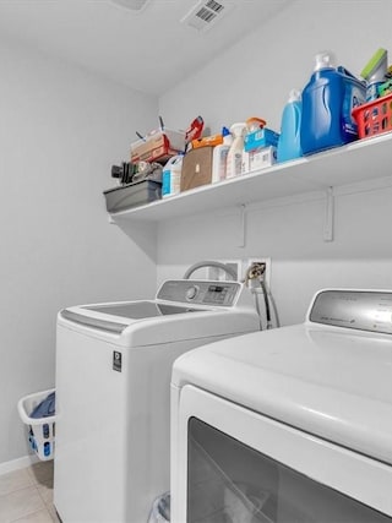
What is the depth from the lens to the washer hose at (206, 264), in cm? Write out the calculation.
Edge pixels: (182, 275), (237, 277)
True size across the line of sight ≈ 30.3 cm
Size in pixels = √((237 - 182)² + (277 - 275)²) = 55 px
Focal length ≈ 320 px
Distance from the camera = focal length · true size / size in pixels = 320 · 30.3 / 55 = 176.3 cm
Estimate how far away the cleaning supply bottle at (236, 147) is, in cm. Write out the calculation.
Edge pixels: (239, 122), (233, 177)
True size across the line of sight ≈ 25.4 cm
Size in pixels = √((239 - 233)² + (177 - 122)²) = 55 px
Distance from the camera = focal length · true size / size in pixels = 320 · 25.4 / 55 = 147.8 cm
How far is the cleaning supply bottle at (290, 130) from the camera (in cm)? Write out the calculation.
Edge pixels: (292, 90), (292, 160)
True size across the line of sight ≈ 26.0 cm
Size in pixels = 160 - 90 = 70 px
Distance from the camera = focal length · true size / size in pixels = 320 · 26.0 / 70 = 118.9 cm
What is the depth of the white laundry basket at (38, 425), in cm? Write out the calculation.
Edge pixels: (37, 392), (39, 461)
True size across the line of sight ≈ 36.8 cm
Size in pixels = √((39 - 37)² + (461 - 392)²) = 69 px
Distance from the camera = focal length · true size / size in pixels = 320 · 36.8 / 69 = 170.7 cm
